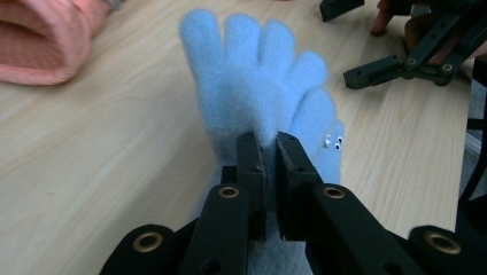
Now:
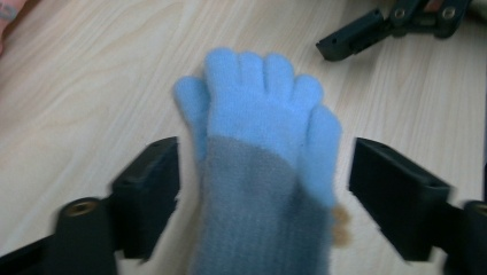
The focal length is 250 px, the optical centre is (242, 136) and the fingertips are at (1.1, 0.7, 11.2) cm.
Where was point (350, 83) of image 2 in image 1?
[364, 108]
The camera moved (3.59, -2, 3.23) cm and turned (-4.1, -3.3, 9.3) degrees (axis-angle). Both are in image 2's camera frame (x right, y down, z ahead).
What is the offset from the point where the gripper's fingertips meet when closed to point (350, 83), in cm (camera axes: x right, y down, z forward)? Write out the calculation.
Same point in image 1: (364, 108)
Lens distortion: small
Corrected for the turn = (364, 108) rotated by (4.1, 3.3, -9.3) degrees = (376, 67)
Parallax in x = 376 - 350 = 26 px
Pixels from centre = 376 - 242 = 134 px
Depth = (focal length · move right - pixels from centre · move ahead) / parallax = (250 · 3.59 - 134 · 3.23) / 26 = (897.5 - 432.82) / 26 = 464.68 / 26 = 17.9 cm
Right of the camera = (x - centre x) · depth / focal length = (350 - 242) · 17.9 / 250 = 7.7 cm
Down from the camera = (y - centre y) · depth / focal length = (83 - 136) · 17.9 / 250 = -3.8 cm
Offset = (right, down, depth) - fingertips = (7.7, -3.8, 17.9) - (1.1, 0.7, 11.2) = (6.6, -4.5, 6.7) cm
Between the fingers? no
